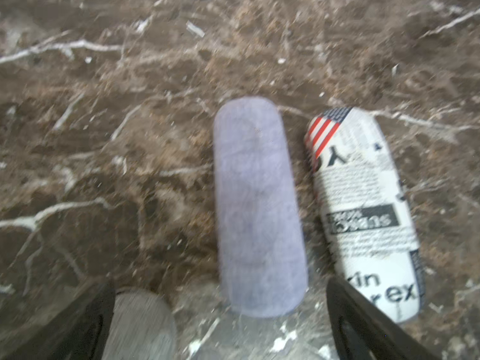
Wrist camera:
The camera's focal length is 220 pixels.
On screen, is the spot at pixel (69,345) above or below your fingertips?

Below

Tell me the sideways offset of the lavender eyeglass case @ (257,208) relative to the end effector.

Right: 2.7 centimetres

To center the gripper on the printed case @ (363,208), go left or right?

Right

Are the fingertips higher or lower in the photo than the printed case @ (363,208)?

Lower

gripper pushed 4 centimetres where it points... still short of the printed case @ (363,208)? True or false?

True

